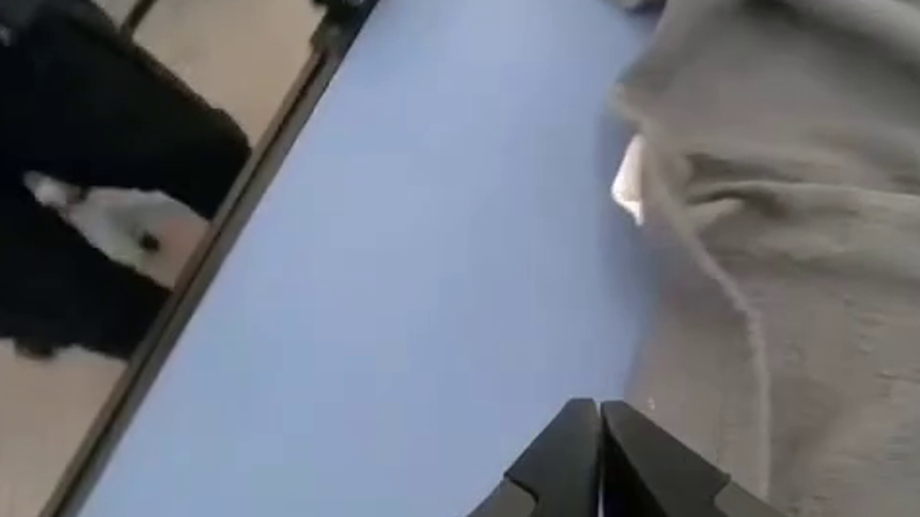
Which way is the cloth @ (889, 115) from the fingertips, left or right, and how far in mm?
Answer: 132 to the right
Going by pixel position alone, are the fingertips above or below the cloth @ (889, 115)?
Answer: below
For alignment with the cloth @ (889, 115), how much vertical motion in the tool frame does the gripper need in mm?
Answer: 45 up
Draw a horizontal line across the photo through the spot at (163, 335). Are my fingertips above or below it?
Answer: below
